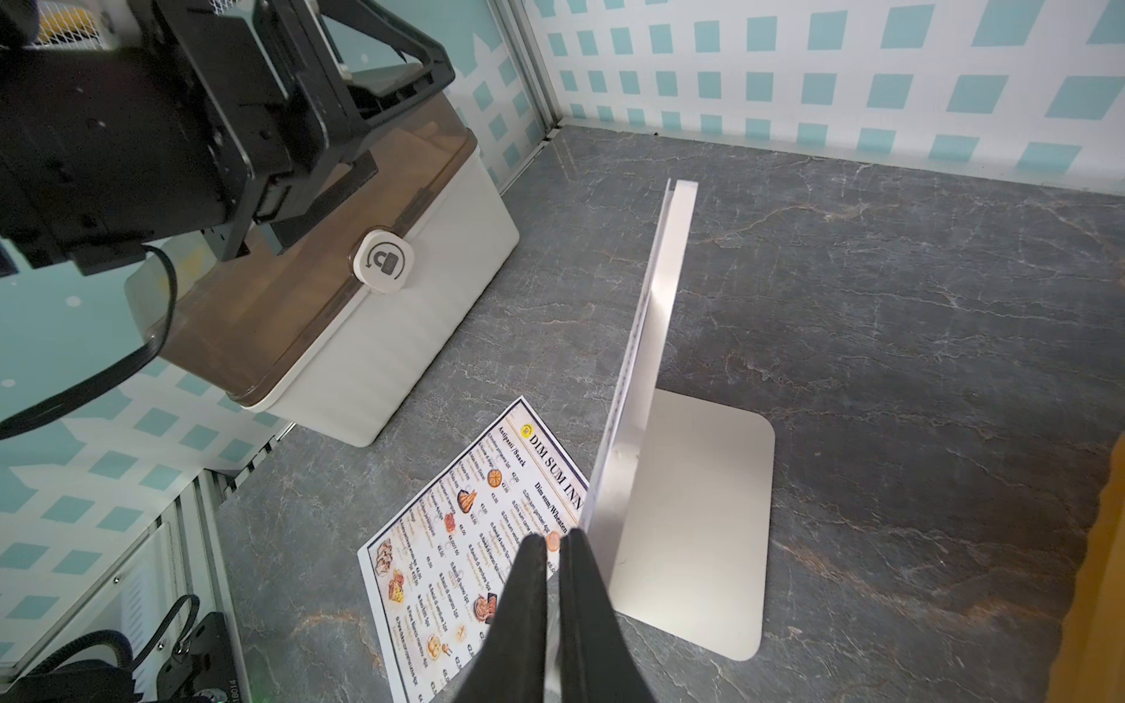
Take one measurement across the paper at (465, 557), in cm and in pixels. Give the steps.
True span ≈ 21.0 cm
Edges: (380, 639), (569, 458)
Apparent span = √((569 − 380)² + (639 − 458)²) = 262 px
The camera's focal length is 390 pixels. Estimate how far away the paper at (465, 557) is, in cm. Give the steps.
Distance = focal length × true span ÷ apparent span = 390 × 21.0 ÷ 262 = 31.3 cm
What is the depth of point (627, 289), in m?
0.415
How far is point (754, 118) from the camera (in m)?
0.470
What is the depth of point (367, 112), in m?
0.139
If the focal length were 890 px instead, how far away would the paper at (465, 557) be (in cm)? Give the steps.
Distance = focal length × true span ÷ apparent span = 890 × 21.0 ÷ 262 = 71.3 cm
